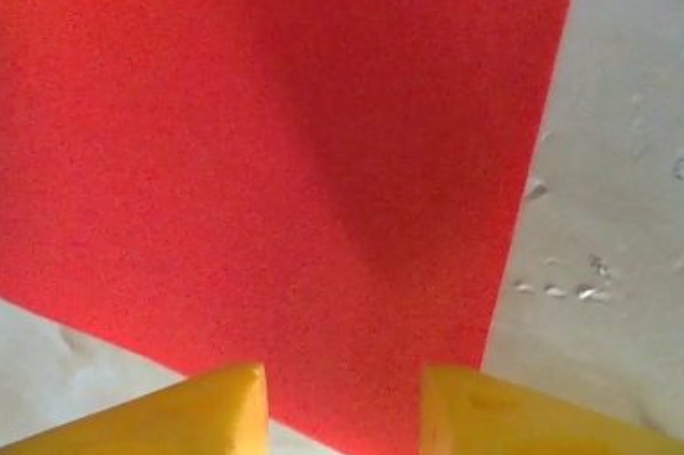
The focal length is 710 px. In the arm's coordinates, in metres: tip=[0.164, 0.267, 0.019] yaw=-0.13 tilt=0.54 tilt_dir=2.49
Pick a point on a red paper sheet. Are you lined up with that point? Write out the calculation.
Red paper sheet: pixel (274, 22)
Where the gripper would land: (381, 359)
Error right in the picture ≈ -0.017 m
Error up in the picture ≈ 0.049 m
Picture right, in the arm's axes = (cos(yaw), sin(yaw)) = (cos(-0.13), sin(-0.13)) = (0.992, -0.130)
Picture up, in the arm's axes = (-sin(yaw), cos(yaw)) = (0.130, 0.992)
Move = error right × picture right + error up × picture up = -0.017 × (0.992, -0.130) + 0.049 × (0.130, 0.992) = (-0.010, 0.051) m
Goal = tip + move = (0.164, 0.267) + (-0.010, 0.051) = (0.154, 0.318) m
Distance to move = √((-0.010)² + 0.051²) = 0.052 m
Lined up (within 0.02 m)? 0.052 ≥ 0.02, so no
